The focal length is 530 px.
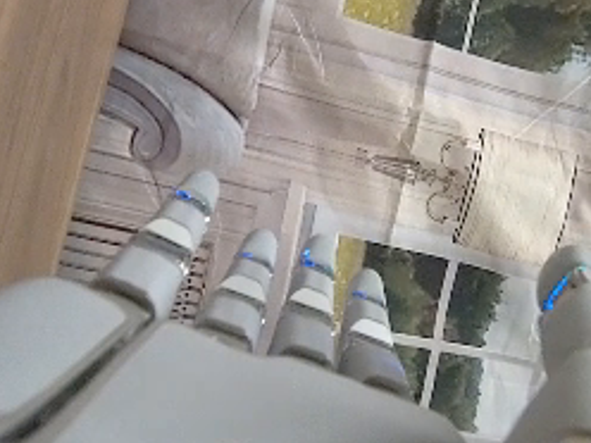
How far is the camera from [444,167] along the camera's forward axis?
51.7 cm

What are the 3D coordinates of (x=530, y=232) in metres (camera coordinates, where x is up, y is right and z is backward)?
(-0.011, 0.242, -0.523)

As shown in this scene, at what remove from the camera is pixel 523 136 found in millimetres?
513

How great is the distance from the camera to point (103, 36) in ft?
1.48

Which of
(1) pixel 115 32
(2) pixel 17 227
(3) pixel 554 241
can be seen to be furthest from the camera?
(3) pixel 554 241

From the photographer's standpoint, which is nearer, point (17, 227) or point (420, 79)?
point (17, 227)

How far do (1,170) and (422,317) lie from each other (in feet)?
1.27

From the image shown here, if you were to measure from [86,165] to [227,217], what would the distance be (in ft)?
0.44

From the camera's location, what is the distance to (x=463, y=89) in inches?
20.03

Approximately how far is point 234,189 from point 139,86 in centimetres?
12.2

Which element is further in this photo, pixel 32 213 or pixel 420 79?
pixel 420 79

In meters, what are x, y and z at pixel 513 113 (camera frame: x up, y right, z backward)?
(0.099, 0.218, -0.512)

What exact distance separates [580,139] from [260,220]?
327 mm

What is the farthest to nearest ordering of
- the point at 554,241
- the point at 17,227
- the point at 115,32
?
the point at 554,241, the point at 115,32, the point at 17,227

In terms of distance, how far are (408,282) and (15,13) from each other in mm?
388

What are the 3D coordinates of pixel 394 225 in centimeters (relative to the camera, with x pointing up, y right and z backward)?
(-0.4, 10.2, -52.9)

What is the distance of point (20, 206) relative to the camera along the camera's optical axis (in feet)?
1.26

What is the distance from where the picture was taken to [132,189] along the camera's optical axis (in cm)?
50.9

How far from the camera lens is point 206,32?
0.51 metres

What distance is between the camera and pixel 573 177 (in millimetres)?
517

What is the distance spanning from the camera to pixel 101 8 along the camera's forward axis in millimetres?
433
